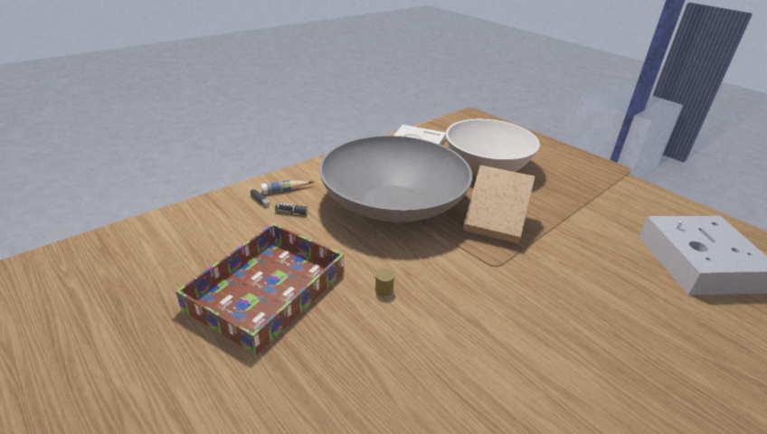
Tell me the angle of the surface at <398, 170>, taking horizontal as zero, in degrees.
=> approx. 32°
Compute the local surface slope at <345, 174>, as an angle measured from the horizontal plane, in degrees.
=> approx. 38°
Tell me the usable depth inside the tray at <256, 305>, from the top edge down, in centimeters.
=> approx. 2.8 cm
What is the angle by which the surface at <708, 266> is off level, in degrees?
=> approx. 0°
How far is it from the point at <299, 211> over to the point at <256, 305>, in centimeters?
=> approx. 19.7 cm
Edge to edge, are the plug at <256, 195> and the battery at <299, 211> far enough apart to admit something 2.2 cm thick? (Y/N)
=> N
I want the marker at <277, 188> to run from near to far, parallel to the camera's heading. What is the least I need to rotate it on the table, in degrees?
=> approx. 68°
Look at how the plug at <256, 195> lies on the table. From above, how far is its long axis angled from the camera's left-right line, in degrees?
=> approx. 48°
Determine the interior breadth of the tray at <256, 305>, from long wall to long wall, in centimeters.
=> approx. 11.5 cm
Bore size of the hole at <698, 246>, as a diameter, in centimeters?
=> approx. 2.4 cm
